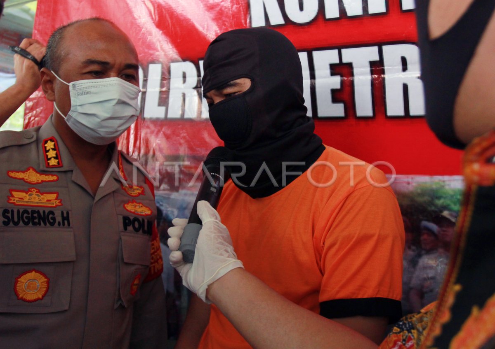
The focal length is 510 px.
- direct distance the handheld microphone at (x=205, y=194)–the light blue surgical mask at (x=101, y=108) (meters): 0.35
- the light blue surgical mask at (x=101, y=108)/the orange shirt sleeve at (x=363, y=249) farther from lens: light blue surgical mask
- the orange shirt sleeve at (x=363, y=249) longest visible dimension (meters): 0.19
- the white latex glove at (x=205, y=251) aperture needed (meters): 0.09
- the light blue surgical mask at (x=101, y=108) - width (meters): 0.16
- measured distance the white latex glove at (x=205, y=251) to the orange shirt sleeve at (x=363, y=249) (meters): 0.23
